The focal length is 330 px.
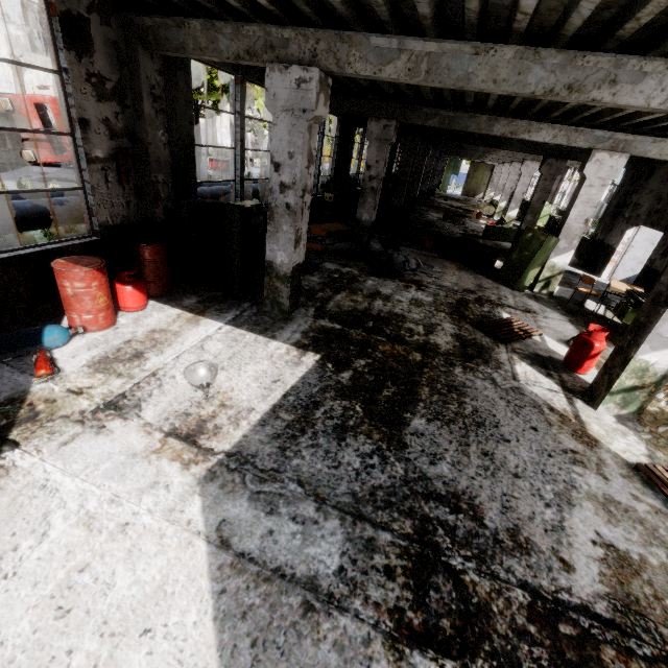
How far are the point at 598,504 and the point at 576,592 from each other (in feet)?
4.10

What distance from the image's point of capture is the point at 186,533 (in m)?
2.85

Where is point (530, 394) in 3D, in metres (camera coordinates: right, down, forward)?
(3.23, 0.98, 5.48)

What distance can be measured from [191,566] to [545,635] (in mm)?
2817

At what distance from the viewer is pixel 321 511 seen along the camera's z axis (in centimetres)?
320

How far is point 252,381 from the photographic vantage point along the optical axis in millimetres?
4719

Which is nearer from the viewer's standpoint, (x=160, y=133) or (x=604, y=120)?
(x=160, y=133)

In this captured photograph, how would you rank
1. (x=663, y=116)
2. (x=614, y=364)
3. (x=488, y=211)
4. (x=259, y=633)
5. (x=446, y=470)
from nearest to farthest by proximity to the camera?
(x=259, y=633), (x=446, y=470), (x=614, y=364), (x=663, y=116), (x=488, y=211)

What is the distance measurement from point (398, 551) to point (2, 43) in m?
32.0

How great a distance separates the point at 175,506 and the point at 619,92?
6.45 meters

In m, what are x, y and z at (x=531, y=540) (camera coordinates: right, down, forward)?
(1.93, 2.01, 3.26)

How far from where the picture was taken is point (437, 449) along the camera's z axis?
412 centimetres

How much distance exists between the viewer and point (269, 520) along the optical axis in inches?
120

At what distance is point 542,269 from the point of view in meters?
10.1

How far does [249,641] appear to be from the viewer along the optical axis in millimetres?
2311

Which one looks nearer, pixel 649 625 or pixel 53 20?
pixel 649 625

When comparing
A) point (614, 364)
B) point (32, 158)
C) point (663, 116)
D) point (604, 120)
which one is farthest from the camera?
point (32, 158)

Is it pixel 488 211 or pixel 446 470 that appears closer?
pixel 446 470

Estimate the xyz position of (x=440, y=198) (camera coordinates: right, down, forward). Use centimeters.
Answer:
(1080, -1365, 3372)

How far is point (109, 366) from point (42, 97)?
19522 mm

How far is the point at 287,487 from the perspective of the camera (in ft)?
11.0

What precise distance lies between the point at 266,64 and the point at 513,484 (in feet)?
21.2

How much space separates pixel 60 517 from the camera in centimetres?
282
